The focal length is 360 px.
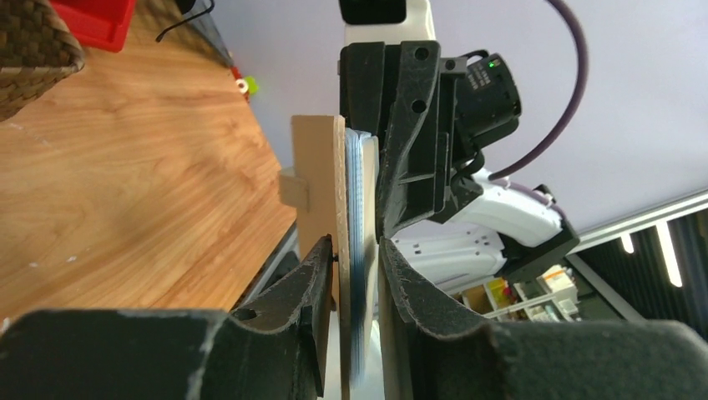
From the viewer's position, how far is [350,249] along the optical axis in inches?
4.70

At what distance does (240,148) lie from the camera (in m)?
0.599

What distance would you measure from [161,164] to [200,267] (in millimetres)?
125

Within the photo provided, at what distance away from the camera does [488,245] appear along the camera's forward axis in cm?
50.5

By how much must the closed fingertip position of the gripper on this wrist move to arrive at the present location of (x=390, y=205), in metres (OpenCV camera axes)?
(0.015, -0.017, 0.017)

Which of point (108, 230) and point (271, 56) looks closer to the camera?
point (108, 230)

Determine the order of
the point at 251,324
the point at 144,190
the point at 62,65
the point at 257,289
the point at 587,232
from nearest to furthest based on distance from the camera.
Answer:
the point at 251,324, the point at 62,65, the point at 144,190, the point at 257,289, the point at 587,232

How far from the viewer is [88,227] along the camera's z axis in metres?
0.294

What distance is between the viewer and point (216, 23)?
71.2 cm

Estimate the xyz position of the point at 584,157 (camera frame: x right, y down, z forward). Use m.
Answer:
(0.454, -0.093, 0.724)

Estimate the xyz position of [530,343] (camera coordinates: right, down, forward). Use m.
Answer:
(0.016, 0.013, 0.033)

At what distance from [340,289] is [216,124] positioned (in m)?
0.512

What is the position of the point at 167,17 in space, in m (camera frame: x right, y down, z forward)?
(-0.291, -0.281, 0.538)

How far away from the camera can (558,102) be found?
691mm

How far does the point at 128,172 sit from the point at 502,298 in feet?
17.907

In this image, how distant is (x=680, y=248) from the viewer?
11.347 feet

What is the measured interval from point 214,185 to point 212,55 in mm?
291

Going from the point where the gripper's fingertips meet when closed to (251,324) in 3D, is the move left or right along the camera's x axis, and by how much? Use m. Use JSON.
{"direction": "left", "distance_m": 0.019}

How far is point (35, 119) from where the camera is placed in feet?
0.943

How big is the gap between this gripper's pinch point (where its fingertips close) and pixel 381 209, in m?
0.021

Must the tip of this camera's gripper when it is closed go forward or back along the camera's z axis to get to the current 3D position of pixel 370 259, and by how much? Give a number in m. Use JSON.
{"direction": "back", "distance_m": 0.019}

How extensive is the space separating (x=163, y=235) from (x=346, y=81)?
270 mm

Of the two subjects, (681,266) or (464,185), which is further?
(681,266)

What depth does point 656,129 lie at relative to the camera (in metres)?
0.692

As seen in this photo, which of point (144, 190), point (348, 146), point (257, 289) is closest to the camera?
point (348, 146)

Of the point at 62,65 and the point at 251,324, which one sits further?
the point at 62,65

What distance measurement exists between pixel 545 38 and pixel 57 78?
0.721 meters
